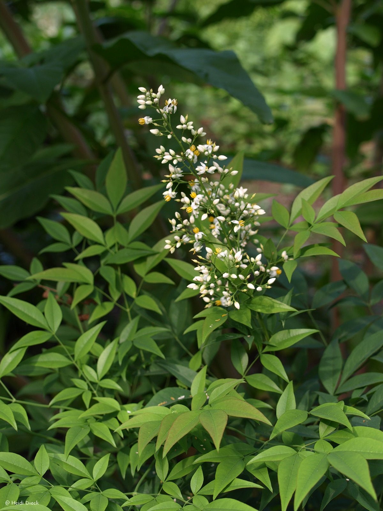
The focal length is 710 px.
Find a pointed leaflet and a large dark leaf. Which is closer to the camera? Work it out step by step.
Pointed leaflet: at (116, 179), depth ≈ 74.7 cm
Large dark leaf: at (193, 62), depth ≈ 86.5 cm
Depths: 74.7 < 86.5
Answer: pointed leaflet
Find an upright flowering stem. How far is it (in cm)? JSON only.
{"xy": [209, 211], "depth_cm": 62.2}
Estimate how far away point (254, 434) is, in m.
0.645
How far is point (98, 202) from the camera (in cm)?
74.3
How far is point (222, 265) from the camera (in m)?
0.617
